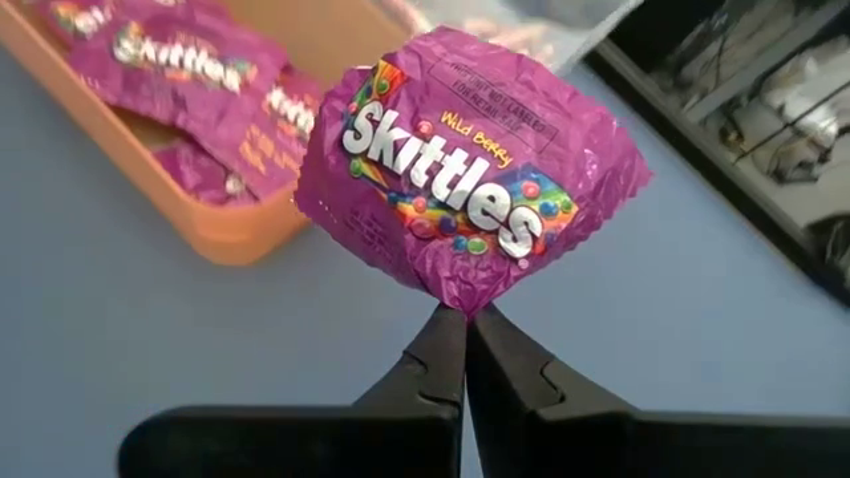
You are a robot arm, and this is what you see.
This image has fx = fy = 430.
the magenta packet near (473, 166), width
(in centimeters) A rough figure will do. About 7 centimeters
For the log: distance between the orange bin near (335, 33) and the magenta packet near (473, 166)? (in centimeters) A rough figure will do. About 16 centimeters
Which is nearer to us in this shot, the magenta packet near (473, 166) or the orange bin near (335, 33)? The magenta packet
